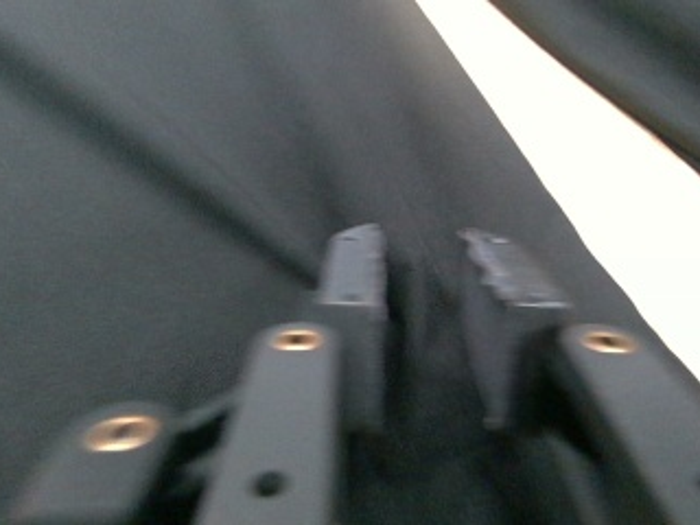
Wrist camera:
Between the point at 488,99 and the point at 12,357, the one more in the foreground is the point at 12,357.
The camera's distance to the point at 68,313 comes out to 10.2 centimeters.
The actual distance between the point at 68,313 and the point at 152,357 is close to 2.0 centimeters.
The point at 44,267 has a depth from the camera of 10.5 centimeters.
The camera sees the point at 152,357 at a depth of 10.0 centimeters.
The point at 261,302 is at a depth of 10.9 centimeters.
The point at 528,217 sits 11.8 centimeters from the camera.
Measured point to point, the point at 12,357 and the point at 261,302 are 5.0 centimeters apart.
